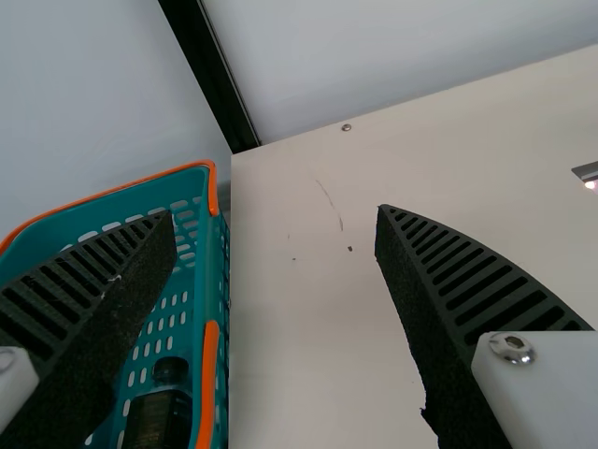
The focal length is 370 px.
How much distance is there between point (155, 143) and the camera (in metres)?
0.586

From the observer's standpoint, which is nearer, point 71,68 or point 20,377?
point 20,377

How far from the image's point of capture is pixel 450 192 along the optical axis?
1.287ft

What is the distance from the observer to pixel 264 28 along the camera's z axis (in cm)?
48.7

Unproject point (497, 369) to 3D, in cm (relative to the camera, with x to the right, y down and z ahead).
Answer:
(3.6, 2.7, 6.5)

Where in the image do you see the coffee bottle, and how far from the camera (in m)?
[159, 417], 0.291 m

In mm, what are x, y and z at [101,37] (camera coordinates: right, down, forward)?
(-259, -236, 472)

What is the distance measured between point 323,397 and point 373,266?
12.9 centimetres

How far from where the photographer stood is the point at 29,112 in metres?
0.527

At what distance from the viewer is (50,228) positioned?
0.472 metres

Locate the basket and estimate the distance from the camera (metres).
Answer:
(218, 270), 0.349 metres

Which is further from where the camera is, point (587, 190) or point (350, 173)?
point (350, 173)

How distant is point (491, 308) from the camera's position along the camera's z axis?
8.3 centimetres

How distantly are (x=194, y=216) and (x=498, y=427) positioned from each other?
1.589ft

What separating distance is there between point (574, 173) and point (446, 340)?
1.265ft

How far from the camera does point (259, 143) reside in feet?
1.947

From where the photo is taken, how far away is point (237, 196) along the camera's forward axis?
19.04 inches

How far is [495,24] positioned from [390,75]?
15.9 centimetres

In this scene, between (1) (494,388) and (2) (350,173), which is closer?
(1) (494,388)
